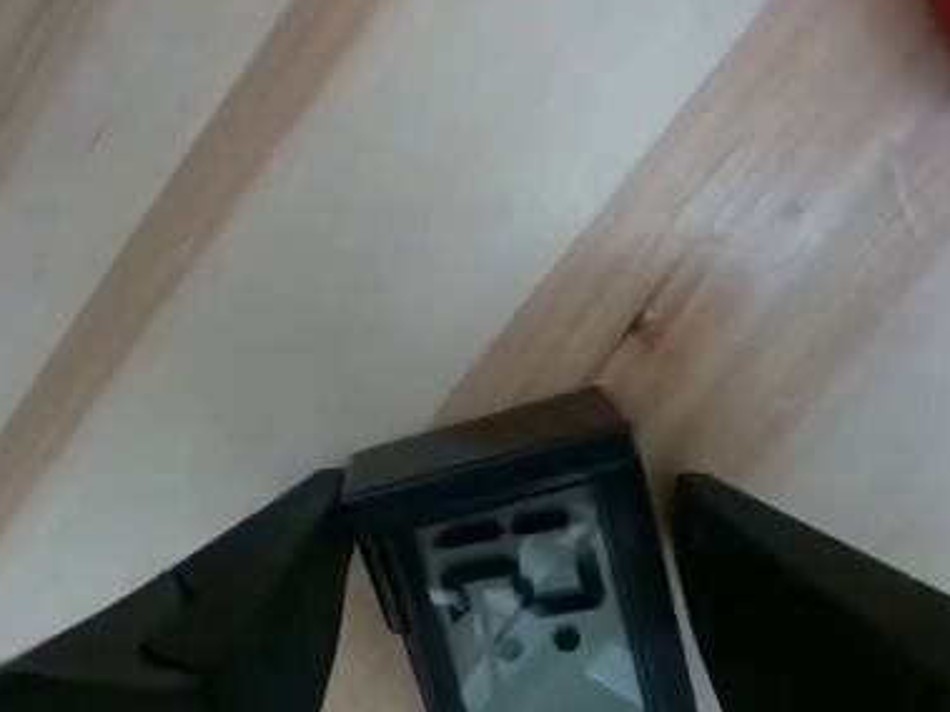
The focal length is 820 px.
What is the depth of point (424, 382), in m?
0.093
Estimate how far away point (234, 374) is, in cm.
9.3
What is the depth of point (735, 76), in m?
0.085
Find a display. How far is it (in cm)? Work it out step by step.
Pixel: (522, 602)
Endpoints: (411, 663), (671, 596)
Size in the image = √((671 − 411)² + (663 − 596)²) = 268 px
Actual size ≈ 2.8 cm
Depth = focal length × actual size ÷ size in the image = 820 × 2.8 ÷ 268 = 8.6 cm
